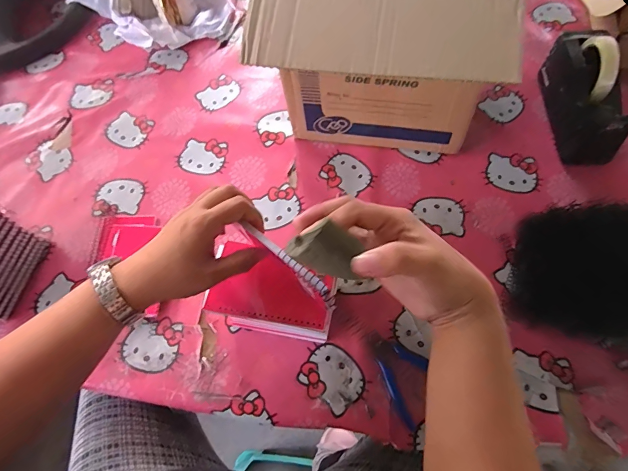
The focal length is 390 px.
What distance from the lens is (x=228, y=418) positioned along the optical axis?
1094 mm

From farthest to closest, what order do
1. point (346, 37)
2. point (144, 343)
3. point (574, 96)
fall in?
point (574, 96)
point (144, 343)
point (346, 37)

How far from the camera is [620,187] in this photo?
583 millimetres

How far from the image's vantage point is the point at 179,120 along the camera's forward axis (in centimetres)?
71.2

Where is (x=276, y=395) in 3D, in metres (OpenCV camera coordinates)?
(-0.047, 0.205, 0.495)

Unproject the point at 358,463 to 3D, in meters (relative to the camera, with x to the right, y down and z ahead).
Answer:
(0.059, 0.301, 0.504)

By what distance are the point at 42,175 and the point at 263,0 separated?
1.680ft

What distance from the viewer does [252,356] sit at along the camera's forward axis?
1.713 ft

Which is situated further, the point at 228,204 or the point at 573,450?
the point at 573,450

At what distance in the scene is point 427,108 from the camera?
0.56 meters

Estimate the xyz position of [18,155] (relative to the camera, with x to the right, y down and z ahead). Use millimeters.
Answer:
(-511, -138, 694)

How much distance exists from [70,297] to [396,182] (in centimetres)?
46.8

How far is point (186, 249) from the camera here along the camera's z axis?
0.34m

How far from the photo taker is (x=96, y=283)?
32.9 cm

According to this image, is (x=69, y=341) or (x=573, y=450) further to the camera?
(x=573, y=450)

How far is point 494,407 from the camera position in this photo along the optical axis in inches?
11.04

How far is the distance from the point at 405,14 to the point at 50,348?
436 millimetres

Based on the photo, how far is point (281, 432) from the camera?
108.0cm

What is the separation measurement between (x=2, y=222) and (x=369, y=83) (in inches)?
21.01

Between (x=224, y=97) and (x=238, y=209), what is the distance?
458 mm

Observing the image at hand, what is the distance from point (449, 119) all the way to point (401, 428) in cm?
43.3

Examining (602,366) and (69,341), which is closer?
(69,341)

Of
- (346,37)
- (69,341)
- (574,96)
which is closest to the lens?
(69,341)
